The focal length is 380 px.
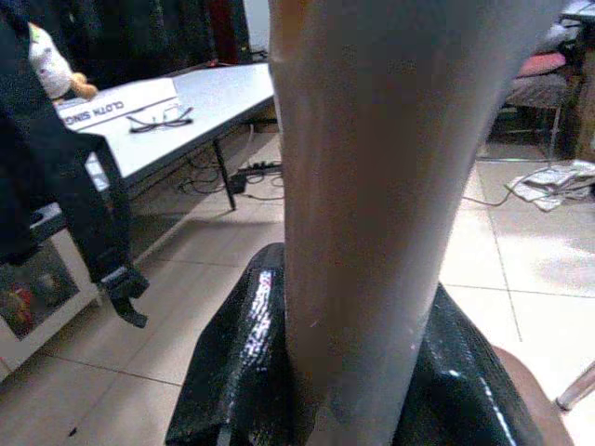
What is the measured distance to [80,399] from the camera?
90.1 cm

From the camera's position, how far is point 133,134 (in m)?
0.706

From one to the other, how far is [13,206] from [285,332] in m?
0.358

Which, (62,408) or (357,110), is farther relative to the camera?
(62,408)

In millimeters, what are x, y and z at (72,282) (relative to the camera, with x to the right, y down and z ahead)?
(-659, 175, 1091)

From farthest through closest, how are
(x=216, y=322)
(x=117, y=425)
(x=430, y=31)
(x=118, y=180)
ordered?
1. (x=117, y=425)
2. (x=118, y=180)
3. (x=216, y=322)
4. (x=430, y=31)

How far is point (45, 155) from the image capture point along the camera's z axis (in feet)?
1.060

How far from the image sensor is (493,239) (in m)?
1.231

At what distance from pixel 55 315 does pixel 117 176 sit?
0.764 m

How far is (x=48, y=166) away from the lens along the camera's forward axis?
12.85 inches

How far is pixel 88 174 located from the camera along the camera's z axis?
359 millimetres

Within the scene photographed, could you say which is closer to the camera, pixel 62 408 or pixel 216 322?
pixel 216 322

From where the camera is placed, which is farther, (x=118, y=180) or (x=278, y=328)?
(x=118, y=180)

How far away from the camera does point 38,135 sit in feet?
1.043

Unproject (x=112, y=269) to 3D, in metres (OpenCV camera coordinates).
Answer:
(-0.196, 0.050, 0.397)

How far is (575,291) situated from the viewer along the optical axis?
1.007 meters

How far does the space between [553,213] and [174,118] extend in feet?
4.189

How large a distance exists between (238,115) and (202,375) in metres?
0.729

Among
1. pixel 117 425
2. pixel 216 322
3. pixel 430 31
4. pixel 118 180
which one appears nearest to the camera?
pixel 430 31

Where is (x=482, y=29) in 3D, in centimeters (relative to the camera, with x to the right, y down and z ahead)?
(2.1, -2.2, 4.3)

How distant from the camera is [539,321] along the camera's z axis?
94.0cm

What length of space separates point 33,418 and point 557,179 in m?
1.723

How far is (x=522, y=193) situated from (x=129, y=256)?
1435mm
